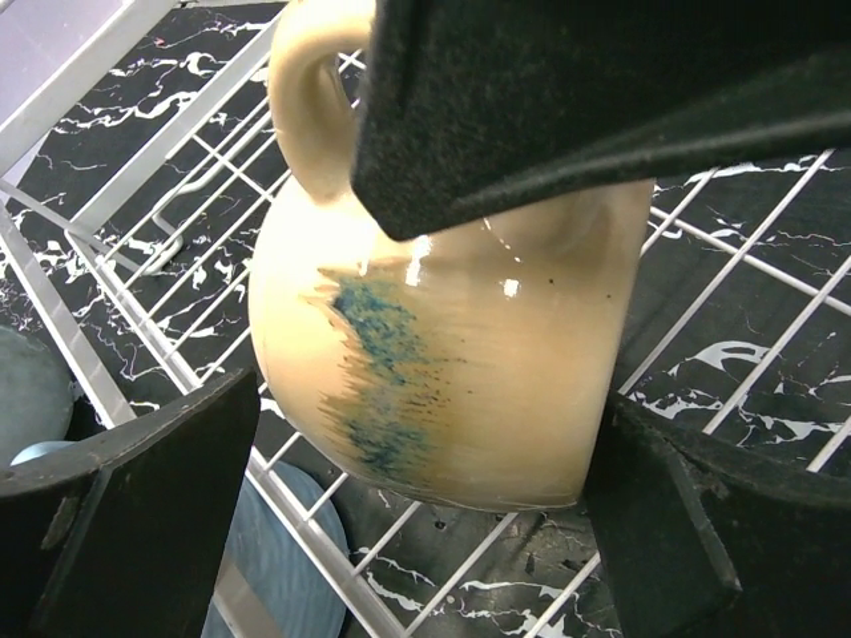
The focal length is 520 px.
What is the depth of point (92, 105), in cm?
42.4
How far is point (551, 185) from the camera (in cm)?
6.1
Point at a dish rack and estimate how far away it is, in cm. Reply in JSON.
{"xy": [99, 251], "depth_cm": 29.1}
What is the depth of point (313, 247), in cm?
9.6
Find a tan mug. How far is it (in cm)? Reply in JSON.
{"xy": [442, 362], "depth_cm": 8.9}
